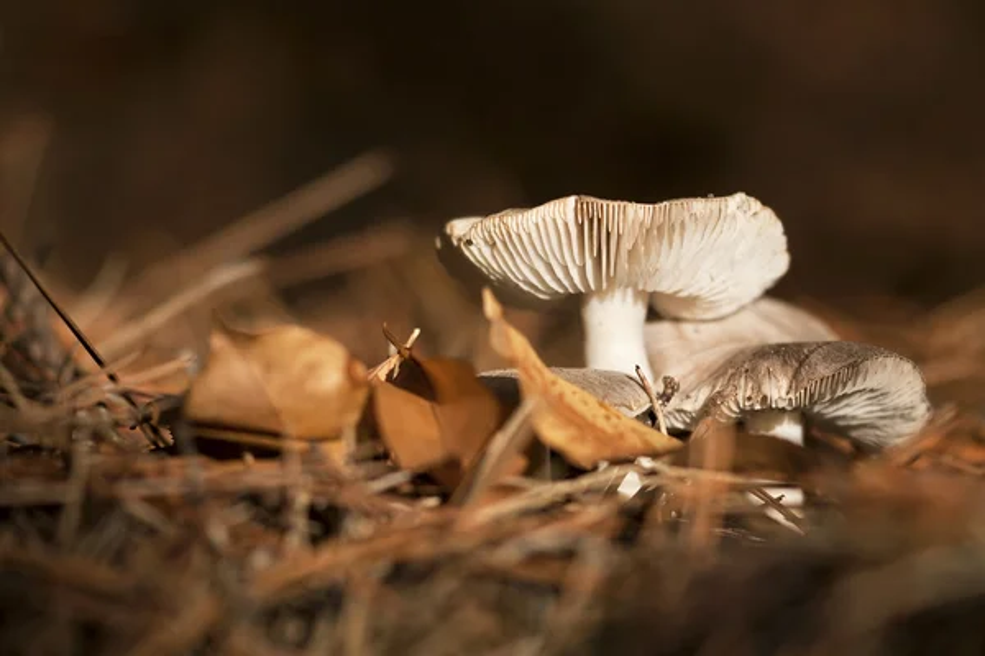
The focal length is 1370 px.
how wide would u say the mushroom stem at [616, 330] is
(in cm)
1
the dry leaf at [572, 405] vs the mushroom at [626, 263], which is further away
mushroom
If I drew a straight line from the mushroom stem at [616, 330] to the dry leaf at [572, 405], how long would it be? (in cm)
5
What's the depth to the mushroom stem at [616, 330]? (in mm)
258
